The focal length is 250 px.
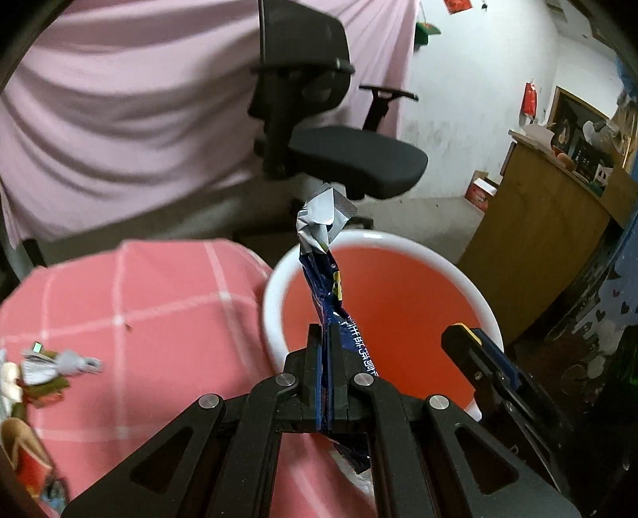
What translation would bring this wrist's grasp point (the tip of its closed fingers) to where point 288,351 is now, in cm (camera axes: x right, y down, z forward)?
(-2.6, 3.5, 6.8)

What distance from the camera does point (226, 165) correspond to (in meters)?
0.82

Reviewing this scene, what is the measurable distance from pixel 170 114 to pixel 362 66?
0.77m

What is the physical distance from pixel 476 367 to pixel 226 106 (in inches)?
36.73

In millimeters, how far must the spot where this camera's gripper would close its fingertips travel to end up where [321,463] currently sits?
104

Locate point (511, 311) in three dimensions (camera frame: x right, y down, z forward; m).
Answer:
(0.681, 0.151, 0.665)

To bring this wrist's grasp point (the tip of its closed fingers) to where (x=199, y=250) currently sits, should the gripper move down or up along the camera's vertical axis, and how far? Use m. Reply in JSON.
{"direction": "up", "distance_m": 0.055}

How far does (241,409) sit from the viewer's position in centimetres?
6.7

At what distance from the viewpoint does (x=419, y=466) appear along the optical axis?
4.0 cm

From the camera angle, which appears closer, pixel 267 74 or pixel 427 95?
pixel 267 74

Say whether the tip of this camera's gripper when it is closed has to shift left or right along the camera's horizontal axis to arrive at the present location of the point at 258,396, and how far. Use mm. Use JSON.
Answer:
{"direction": "left", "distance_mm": 19}

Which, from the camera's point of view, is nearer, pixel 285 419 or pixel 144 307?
pixel 285 419

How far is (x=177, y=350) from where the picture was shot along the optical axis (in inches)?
6.20

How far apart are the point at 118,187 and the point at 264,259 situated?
0.66 m

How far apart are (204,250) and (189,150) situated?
696 millimetres

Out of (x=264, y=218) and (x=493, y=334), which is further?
(x=264, y=218)

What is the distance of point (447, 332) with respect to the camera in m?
0.13

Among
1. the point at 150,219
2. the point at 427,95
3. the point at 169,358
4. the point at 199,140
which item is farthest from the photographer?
the point at 427,95

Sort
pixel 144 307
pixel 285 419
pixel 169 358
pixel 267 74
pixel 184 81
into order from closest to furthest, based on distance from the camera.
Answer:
pixel 285 419 → pixel 169 358 → pixel 144 307 → pixel 267 74 → pixel 184 81

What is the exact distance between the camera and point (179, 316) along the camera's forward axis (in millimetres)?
180

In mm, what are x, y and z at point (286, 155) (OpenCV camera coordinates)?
(-77, -261, 517)

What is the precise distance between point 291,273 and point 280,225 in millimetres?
811

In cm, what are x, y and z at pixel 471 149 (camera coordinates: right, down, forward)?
(123.0, -97.7, 153.1)

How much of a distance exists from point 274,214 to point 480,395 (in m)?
1.17

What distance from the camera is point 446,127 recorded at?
49.75 inches

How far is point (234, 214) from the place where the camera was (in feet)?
3.49

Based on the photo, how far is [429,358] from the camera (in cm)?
32.6
